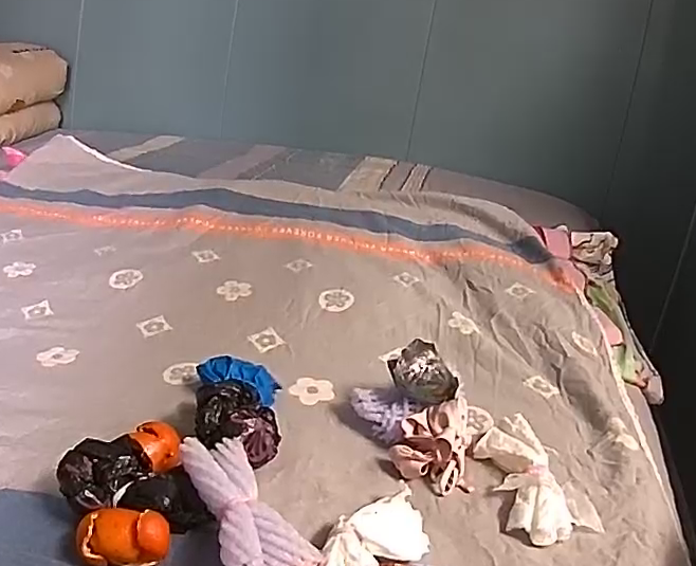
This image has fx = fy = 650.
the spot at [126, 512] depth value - 397 millimeters
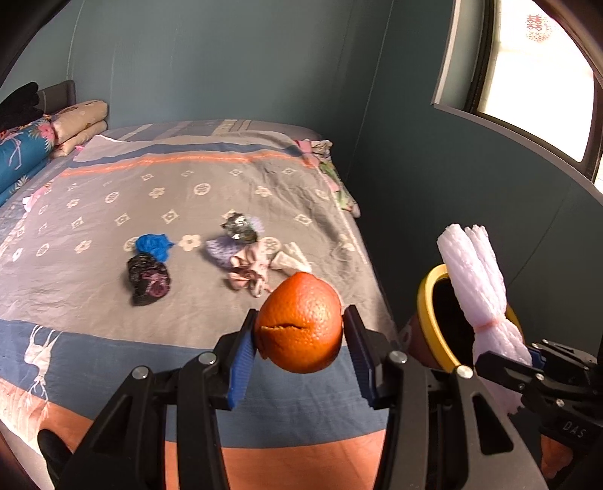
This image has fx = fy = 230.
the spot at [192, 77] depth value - 1213 millimeters
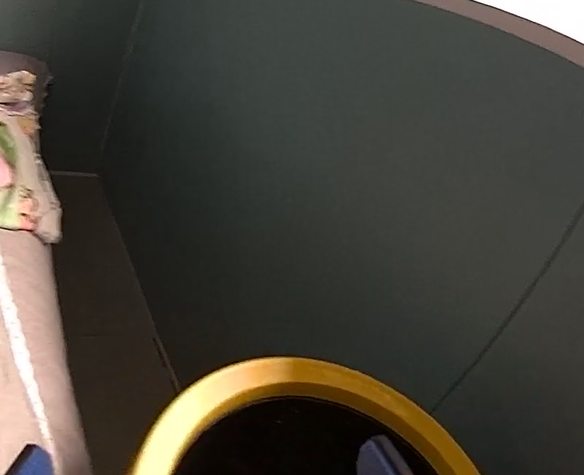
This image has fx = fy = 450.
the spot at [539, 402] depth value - 340 millimeters
